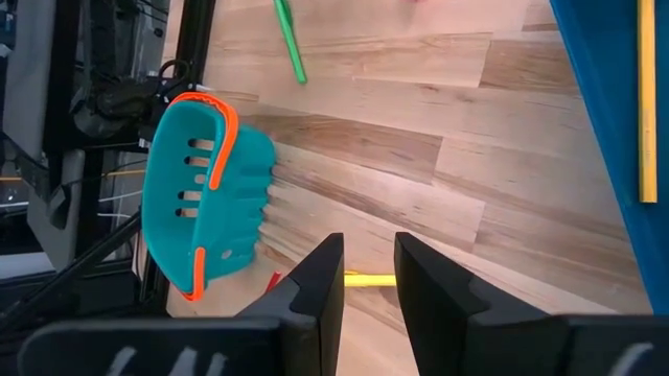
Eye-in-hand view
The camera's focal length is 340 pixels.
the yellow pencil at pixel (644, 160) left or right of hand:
right
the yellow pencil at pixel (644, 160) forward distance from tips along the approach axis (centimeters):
10.2
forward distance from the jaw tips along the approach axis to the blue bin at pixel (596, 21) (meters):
0.155
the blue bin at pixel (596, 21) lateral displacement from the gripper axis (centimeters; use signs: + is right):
16.0
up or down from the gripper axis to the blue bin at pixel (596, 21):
up
